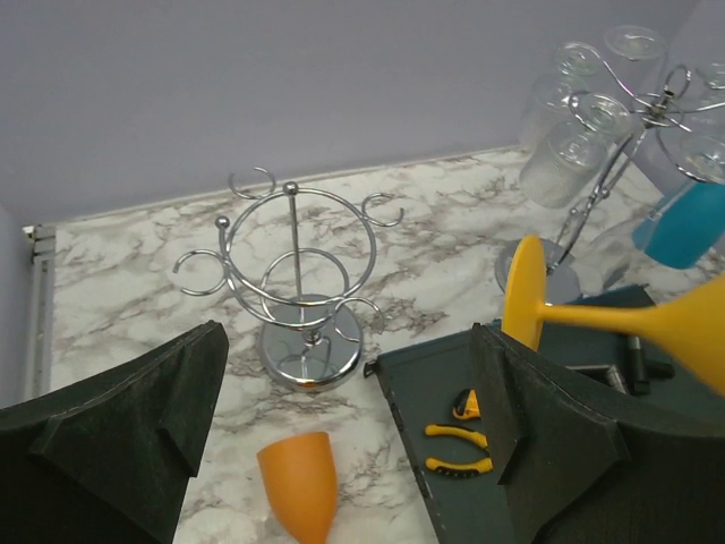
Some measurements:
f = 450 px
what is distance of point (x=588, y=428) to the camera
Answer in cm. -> Around 7.0 cm.
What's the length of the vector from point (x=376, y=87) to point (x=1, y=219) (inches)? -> Roughly 24.1 in.
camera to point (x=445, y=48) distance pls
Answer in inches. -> Estimated at 27.9 in.
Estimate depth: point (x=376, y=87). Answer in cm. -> Depth: 72.7 cm.
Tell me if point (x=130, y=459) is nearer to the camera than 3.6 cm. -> no
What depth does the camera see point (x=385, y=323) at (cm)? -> Around 66.5 cm.
